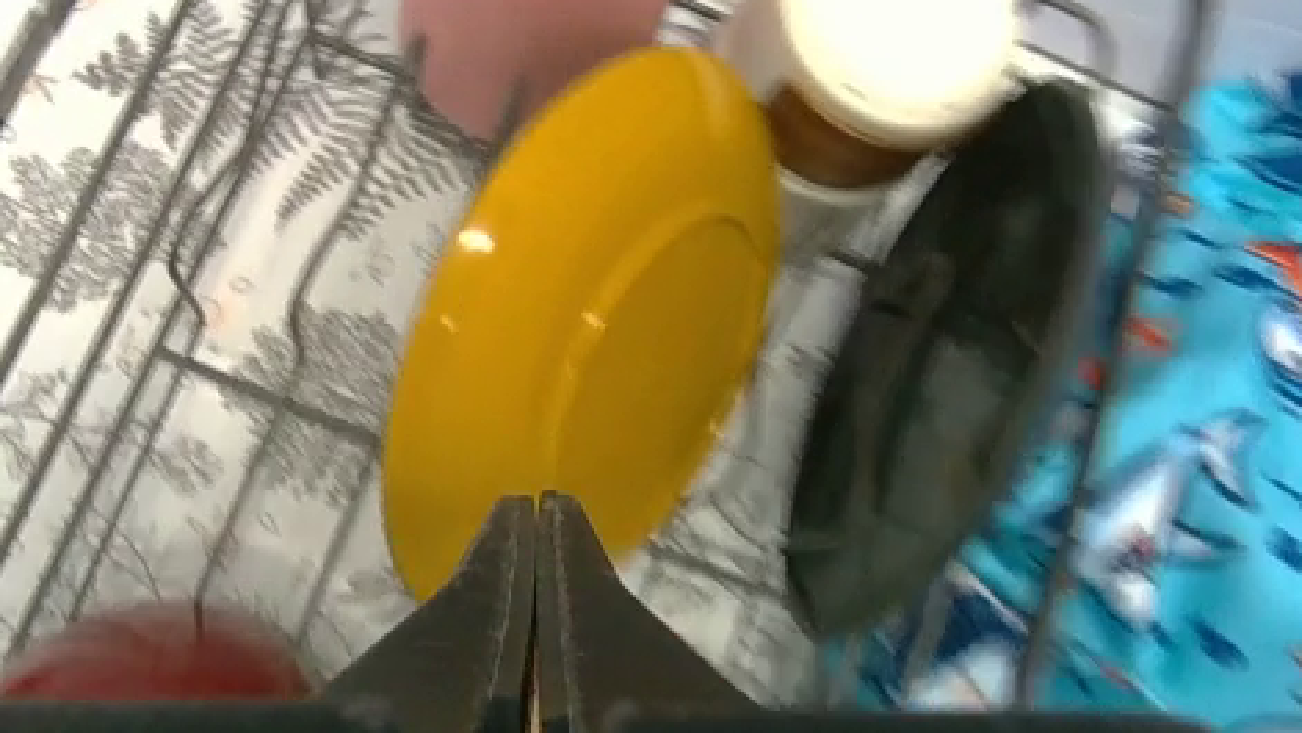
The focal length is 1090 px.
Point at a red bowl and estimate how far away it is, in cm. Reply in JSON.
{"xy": [150, 651], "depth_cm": 26.5}
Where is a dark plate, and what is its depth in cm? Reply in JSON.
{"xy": [955, 352], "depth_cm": 25.3}
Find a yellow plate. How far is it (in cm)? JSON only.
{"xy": [587, 333], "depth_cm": 22.4}
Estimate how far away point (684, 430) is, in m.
0.282
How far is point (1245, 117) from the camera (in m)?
0.393
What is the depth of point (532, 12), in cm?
26.6
